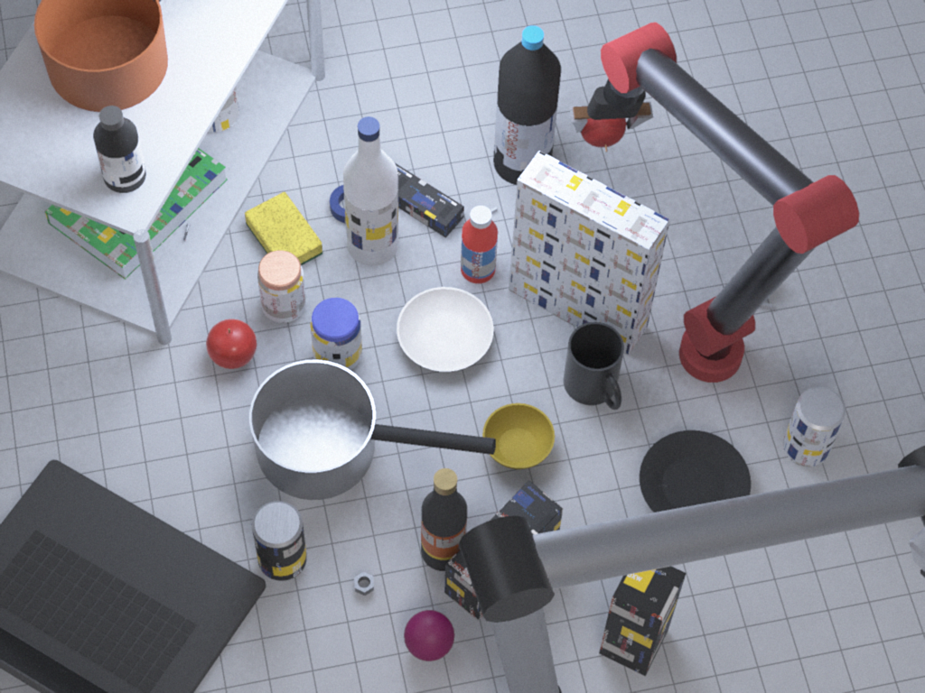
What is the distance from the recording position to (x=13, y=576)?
2.64 m

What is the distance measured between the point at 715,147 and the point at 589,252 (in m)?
0.29

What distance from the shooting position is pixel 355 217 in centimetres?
279.2

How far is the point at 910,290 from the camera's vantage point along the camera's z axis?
9.501 feet

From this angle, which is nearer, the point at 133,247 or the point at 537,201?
the point at 537,201

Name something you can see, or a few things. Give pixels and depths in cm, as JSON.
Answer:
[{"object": "bowl", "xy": [444, 328], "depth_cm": 284.3}]

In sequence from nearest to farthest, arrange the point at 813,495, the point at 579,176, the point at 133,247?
the point at 813,495, the point at 579,176, the point at 133,247

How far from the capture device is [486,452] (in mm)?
2627

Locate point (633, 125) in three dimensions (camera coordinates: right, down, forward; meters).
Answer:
(0.241, -0.312, 2.792)

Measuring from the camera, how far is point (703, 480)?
2.74 meters

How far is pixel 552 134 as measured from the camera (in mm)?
2893

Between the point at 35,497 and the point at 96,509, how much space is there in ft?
0.28

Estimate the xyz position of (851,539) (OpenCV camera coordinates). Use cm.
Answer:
(53.1, 26.3, 270.3)

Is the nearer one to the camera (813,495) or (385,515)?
(813,495)

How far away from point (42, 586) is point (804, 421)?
104.0cm

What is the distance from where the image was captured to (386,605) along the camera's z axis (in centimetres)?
264.2

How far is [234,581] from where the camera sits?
264.2 cm

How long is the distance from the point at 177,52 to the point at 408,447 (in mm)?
633
